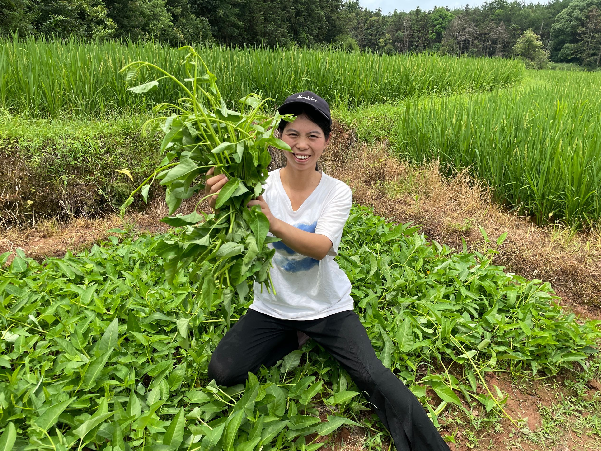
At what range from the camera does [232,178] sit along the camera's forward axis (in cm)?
113

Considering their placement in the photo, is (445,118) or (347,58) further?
(347,58)

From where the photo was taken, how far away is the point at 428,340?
1829mm

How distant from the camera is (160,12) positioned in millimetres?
14664

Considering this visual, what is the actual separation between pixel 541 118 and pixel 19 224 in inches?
201

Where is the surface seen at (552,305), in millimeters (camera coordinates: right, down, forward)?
(1603, 505, 2287)

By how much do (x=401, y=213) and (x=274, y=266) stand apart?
2066 millimetres

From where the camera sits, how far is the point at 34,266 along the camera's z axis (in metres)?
2.28

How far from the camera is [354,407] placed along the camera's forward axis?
157 centimetres

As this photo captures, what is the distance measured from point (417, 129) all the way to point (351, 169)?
0.90m

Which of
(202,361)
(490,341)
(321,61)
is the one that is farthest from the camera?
(321,61)

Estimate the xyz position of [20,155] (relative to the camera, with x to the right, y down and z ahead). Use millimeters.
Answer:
(-2420, -603, 3111)

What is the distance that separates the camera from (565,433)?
5.26 ft

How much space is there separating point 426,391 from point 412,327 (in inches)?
12.5

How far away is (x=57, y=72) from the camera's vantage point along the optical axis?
3.93m

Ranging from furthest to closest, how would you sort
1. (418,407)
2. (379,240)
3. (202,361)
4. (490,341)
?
(379,240)
(490,341)
(202,361)
(418,407)

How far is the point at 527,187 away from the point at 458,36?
2513 inches

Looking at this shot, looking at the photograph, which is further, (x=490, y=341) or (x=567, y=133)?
(x=567, y=133)

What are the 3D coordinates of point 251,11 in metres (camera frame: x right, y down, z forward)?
(-2.87, -12.64, 21.30)

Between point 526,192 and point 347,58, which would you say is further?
point 347,58

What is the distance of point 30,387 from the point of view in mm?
1346

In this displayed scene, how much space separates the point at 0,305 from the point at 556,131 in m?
4.57

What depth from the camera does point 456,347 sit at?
1944 mm
